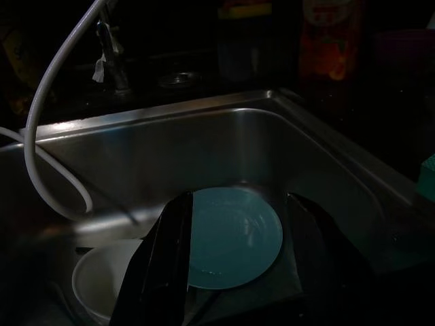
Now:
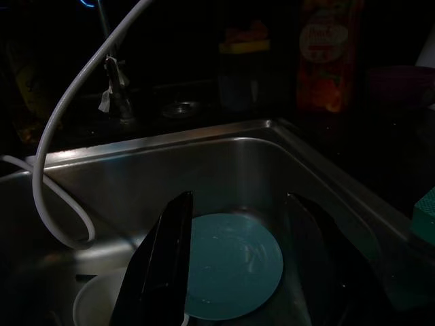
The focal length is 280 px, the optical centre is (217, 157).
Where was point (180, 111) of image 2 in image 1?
[177, 81]
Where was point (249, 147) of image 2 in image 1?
[249, 118]
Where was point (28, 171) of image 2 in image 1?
[22, 143]
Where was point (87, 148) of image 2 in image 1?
[82, 120]
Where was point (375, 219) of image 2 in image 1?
[378, 184]
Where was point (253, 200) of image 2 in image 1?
[253, 173]
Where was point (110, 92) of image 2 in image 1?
[104, 60]
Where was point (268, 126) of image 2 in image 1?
[268, 97]
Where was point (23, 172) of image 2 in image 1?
[17, 144]
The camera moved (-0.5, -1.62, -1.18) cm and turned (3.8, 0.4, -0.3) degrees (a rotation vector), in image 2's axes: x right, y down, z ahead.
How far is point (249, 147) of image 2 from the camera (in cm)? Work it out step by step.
Match in image 1: (249, 118)
Lens distortion: small
With the camera's turn undone = (249, 118) rotated by (-3.8, -0.4, 0.3) degrees = (247, 137)
Shift in y = 137 - 147 = -10 px
Pixels from centre = 137 - 157 = -20 px
Depth = (focal length * move down - pixels from centre * move ahead) / shift = (280 * (-1.62) - (-20) * (-1.18)) / (-10) = (-453.6 - 23.6) / (-10) = -477.2 / (-10) = 47.7 cm
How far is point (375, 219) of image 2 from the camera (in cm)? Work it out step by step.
Match in image 1: (378, 184)
Lens distortion: small
With the camera's turn undone = (378, 184) rotated by (-3.8, -0.4, 0.3) degrees = (377, 204)
Shift in y = 204 - 219 = -15 px
Pixels from centre = 204 - 157 = 47 px
Depth = (focal length * move down - pixels from centre * move ahead) / shift = (280 * (-1.62) - 47 * (-1.18)) / (-15) = (-453.6 - (-55.46)) / (-15) = -398.14 / (-15) = 26.5 cm
